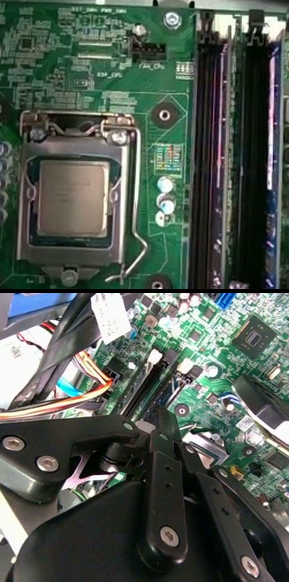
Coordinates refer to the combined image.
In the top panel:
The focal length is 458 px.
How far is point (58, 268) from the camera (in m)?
0.195
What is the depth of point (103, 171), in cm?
19.7
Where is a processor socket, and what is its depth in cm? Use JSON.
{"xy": [72, 198], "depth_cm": 19.5}
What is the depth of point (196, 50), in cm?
20.5
